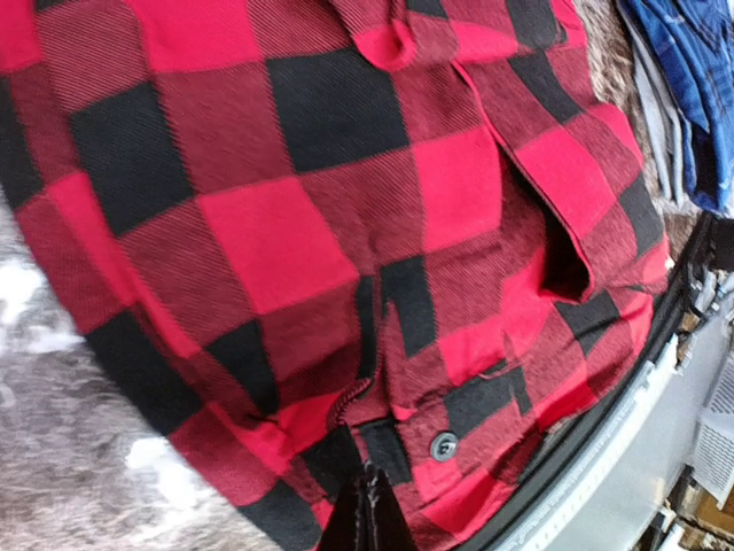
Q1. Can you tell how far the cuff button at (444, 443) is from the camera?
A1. Somewhere near 0.139 metres.

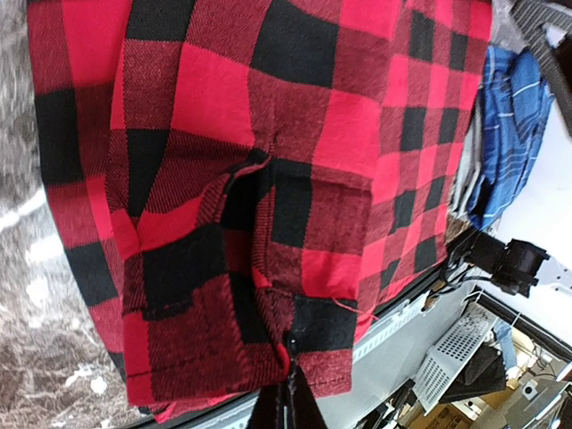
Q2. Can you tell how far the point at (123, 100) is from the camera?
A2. Somewhere near 0.108 metres.

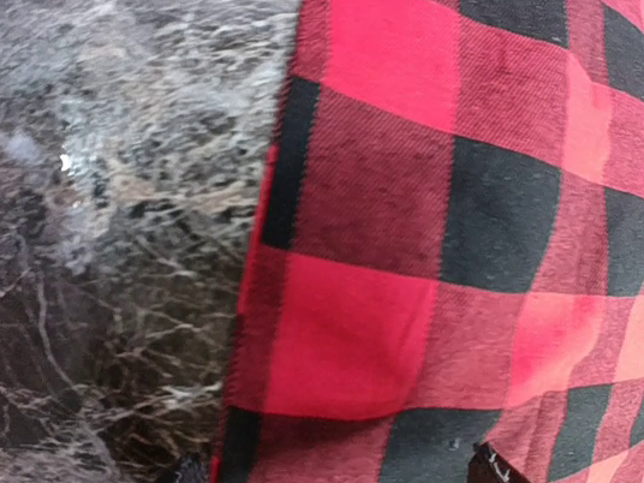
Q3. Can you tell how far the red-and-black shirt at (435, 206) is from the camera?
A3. Somewhere near 0.103 metres.

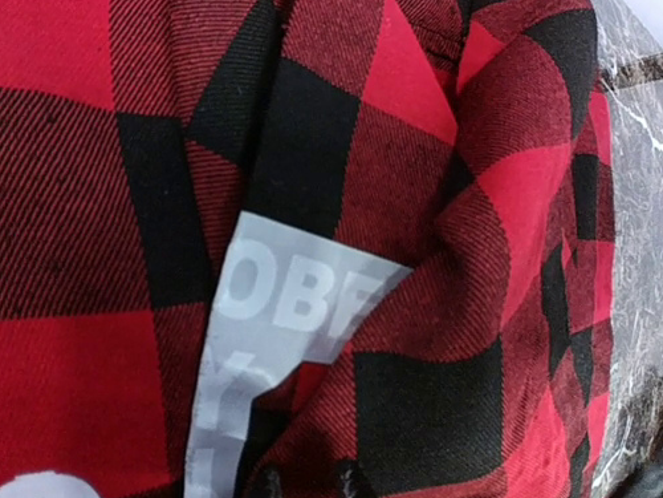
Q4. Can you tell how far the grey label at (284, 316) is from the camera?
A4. Somewhere near 0.095 metres.

